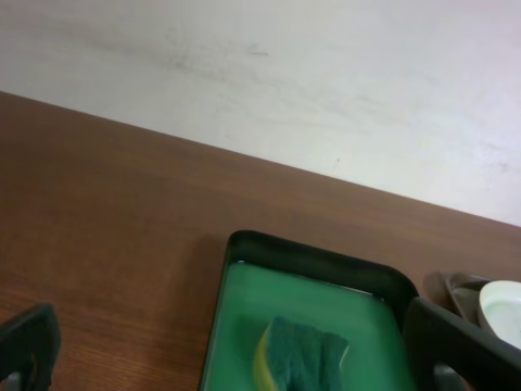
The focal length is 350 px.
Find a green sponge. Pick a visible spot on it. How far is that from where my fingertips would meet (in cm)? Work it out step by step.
Where the fingertips would meet: pixel (230, 320), depth ≈ 9.5 cm
Green sponge: pixel (300, 353), depth ≈ 25.8 cm
Forward = object depth - fingertip depth = 25.8 - 9.5 = 16.3 cm
Right of the fingertips ≈ 4.9 cm
Down from the fingertips ≈ 8.2 cm
Total distance = √(forward² + right² + down²) = √(16.3² + 4.9² + 8.2²) = 18.9 cm
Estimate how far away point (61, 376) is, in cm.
23.6
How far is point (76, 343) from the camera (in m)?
0.257
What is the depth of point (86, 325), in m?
0.272
